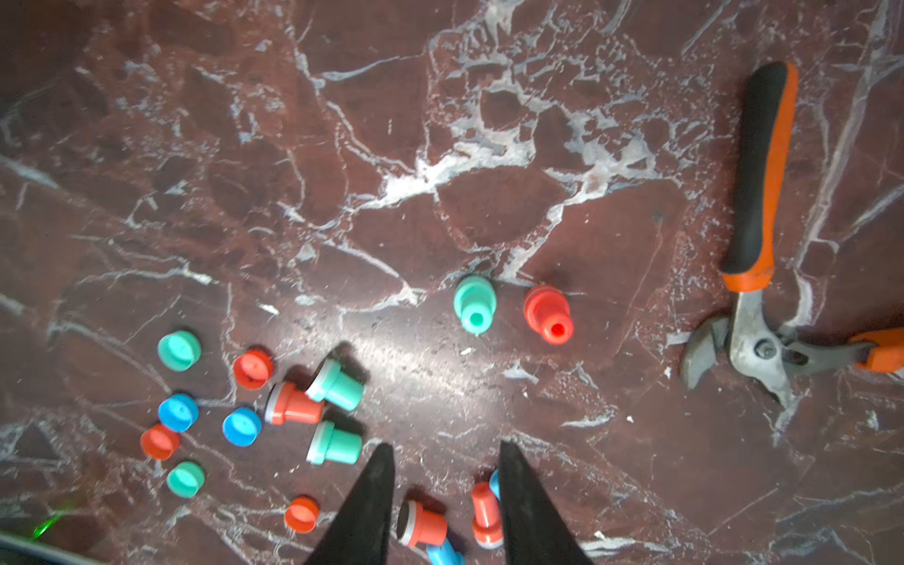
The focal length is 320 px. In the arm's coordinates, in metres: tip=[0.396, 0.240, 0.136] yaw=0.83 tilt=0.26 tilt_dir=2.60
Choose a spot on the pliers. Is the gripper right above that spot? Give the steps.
Pliers: at (754, 220)
Going straight down, the gripper lands at: (456, 317)
Error right in the picture ≈ 0.161 m
Error up in the picture ≈ 0.064 m
Picture right, in the arm's axes = (cos(yaw), sin(yaw)) = (cos(0.83), sin(0.83)) = (0.675, 0.738)
Picture up, in the arm's axes = (-sin(yaw), cos(yaw)) = (-0.738, 0.675)
Move = error right × picture right + error up × picture up = 0.161 × (0.675, 0.738) + 0.064 × (-0.738, 0.675) = (0.061, 0.162) m
Target = tip + move = (0.396, 0.240) + (0.061, 0.162) = (0.457, 0.402) m
Length of the move = √(0.061² + 0.162²) = 0.173 m
Lined up (within 0.02 m)? 0.173 ≥ 0.02, so no
